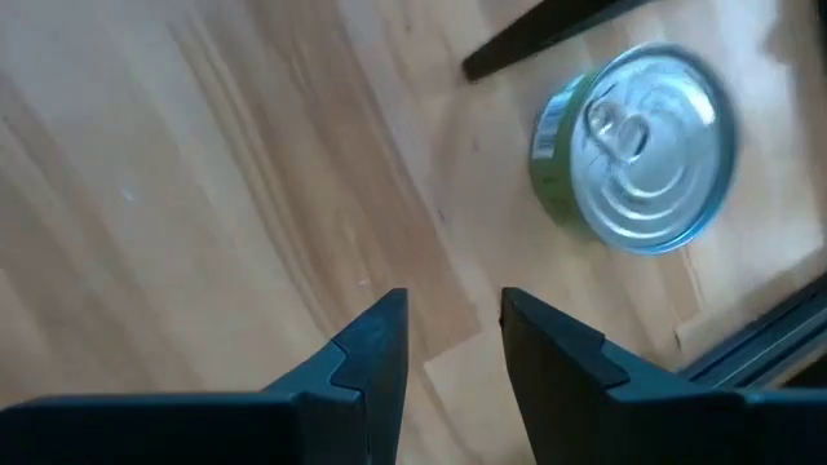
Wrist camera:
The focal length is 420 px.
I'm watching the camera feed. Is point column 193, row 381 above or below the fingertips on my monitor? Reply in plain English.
In the photo, point column 193, row 381 is below the fingertips.
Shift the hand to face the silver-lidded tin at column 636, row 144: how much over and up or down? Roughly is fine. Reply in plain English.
It needs 76 mm right and 30 mm up.
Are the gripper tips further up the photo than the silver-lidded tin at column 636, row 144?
No.
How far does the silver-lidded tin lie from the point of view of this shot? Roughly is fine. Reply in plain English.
Estimated at 169 mm.
